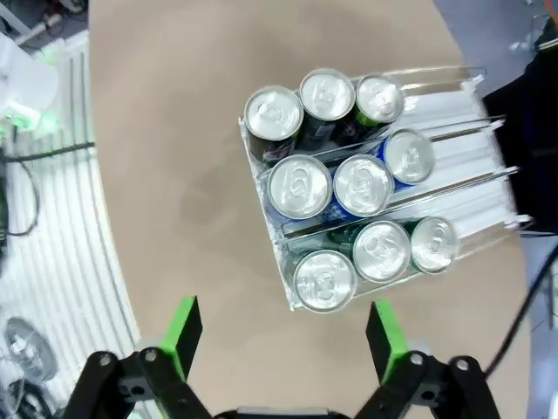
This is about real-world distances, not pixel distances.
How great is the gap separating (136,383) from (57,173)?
58.4 centimetres

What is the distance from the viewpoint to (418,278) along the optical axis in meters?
0.390

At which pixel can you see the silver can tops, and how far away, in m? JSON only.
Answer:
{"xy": [362, 185], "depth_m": 0.250}

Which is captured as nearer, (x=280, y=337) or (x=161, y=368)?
(x=161, y=368)

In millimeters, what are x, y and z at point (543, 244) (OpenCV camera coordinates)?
(1574, 157, 1366)

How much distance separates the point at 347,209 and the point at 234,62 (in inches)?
11.01

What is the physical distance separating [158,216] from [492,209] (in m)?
0.479

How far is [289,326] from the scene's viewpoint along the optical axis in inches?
14.91

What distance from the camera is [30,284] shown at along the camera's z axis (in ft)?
1.595

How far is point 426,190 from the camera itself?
0.394m

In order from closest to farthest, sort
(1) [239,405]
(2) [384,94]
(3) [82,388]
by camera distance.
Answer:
(3) [82,388] → (2) [384,94] → (1) [239,405]

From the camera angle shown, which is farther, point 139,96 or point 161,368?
point 139,96

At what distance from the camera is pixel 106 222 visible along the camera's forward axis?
0.502 metres

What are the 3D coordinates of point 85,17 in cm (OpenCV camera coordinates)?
(-108.1, -112.2, 125.1)

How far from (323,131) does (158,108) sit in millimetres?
234

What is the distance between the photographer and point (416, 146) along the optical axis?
0.257 m

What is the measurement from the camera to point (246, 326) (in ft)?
1.234

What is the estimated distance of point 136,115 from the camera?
384 mm
